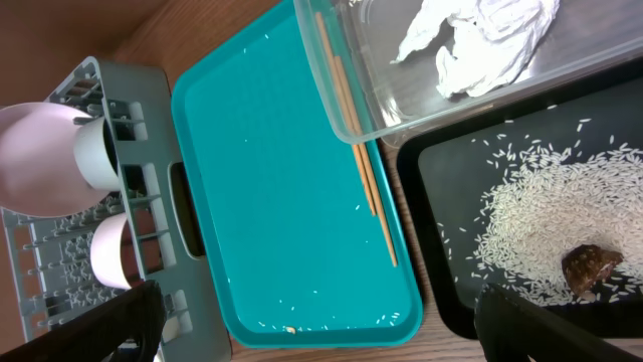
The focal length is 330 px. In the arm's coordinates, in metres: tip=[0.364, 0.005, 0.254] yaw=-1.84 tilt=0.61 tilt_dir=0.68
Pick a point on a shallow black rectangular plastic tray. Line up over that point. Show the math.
Shallow black rectangular plastic tray: pixel (447, 175)
Where the gripper would land: (450, 196)
Offset right in the picture ≈ -0.005 m
Offset up in the picture ≈ 0.021 m
Picture right, in the arm's axes = (cos(yaw), sin(yaw)) = (cos(-1.84), sin(-1.84)) = (-0.266, -0.964)
Picture up, in the arm's axes = (-sin(yaw), cos(yaw)) = (0.964, -0.266)
Move = offset right × picture right + offset up × picture up = -0.005 × (-0.266, -0.964) + 0.021 × (0.964, -0.266) = (0.022, -0.001) m
Goal = tip + move = (0.364, 0.005) + (0.022, -0.001) = (0.386, 0.004) m
Length of the move = √(0.022² + (-0.001)²) = 0.022 m
Already lined up (within 0.02 m)? 0.022 ≥ 0.02, so no
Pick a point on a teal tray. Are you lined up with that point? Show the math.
Teal tray: pixel (306, 277)
Where the gripper would land: (450, 196)
Offset right in the picture ≈ -0.168 m
Offset up in the picture ≈ -0.117 m
Picture right, in the arm's axes = (cos(yaw), sin(yaw)) = (cos(-1.84), sin(-1.84)) = (-0.266, -0.964)
Picture up, in the arm's axes = (-sin(yaw), cos(yaw)) = (0.964, -0.266)
Move = offset right × picture right + offset up × picture up = -0.168 × (-0.266, -0.964) + (-0.117) × (0.964, -0.266) = (-0.068, 0.193) m
Goal = tip + move = (0.364, 0.005) + (-0.068, 0.193) = (0.296, 0.198) m
Length of the move = √((-0.068)² + 0.193²) = 0.205 m
Lined up (within 0.02 m)? 0.205 ≥ 0.02, so no
